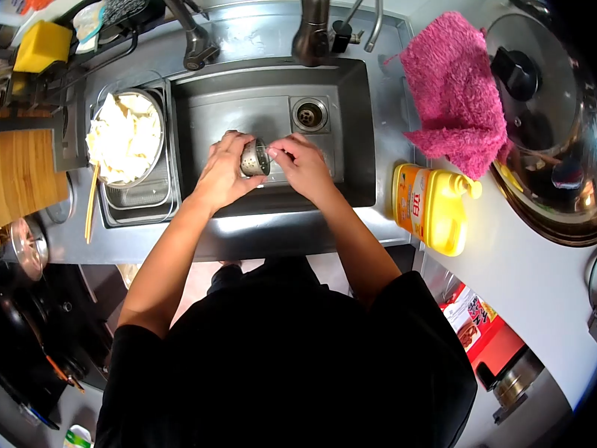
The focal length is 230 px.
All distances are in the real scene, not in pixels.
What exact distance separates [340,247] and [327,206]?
8.2cm

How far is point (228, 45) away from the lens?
379 mm

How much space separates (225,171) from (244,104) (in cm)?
36.2

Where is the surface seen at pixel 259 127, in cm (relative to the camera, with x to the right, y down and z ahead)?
(-11.1, -28.4, 62.9)

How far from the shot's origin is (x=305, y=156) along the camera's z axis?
1.250 feet

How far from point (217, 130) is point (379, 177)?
0.473 meters

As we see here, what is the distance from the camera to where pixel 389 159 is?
0.496 m

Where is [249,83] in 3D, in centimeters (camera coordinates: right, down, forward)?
(-13.3, -41.5, 57.7)

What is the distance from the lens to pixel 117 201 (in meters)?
0.474

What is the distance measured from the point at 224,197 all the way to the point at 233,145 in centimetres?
9.3

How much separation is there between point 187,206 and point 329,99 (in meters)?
0.536

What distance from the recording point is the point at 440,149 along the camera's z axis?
264mm

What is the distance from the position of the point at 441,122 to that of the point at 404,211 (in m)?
0.219

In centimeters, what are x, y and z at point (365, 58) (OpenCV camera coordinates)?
(16.9, -38.4, 41.8)

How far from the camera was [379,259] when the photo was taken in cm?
38.2

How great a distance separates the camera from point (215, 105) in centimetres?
58.9

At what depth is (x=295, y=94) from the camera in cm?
61.1

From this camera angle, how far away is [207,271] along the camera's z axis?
122.3 cm
